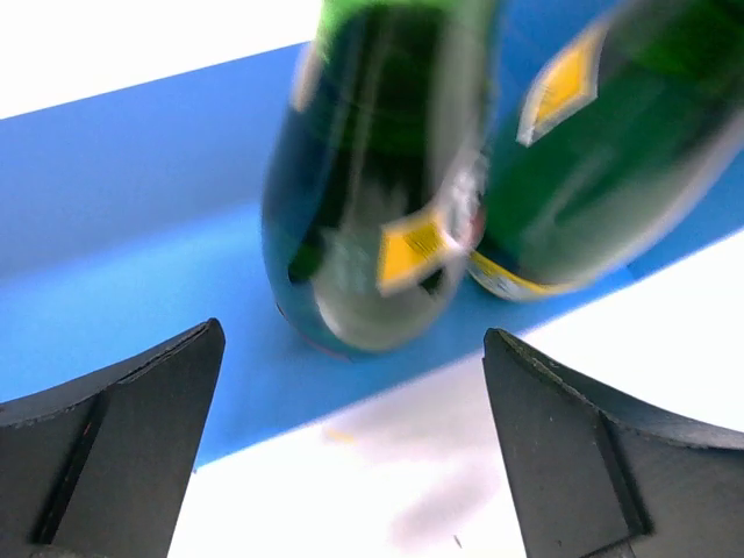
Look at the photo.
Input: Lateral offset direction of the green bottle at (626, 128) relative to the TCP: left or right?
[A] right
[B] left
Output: A
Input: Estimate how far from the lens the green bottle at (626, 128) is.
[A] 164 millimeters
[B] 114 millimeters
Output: B
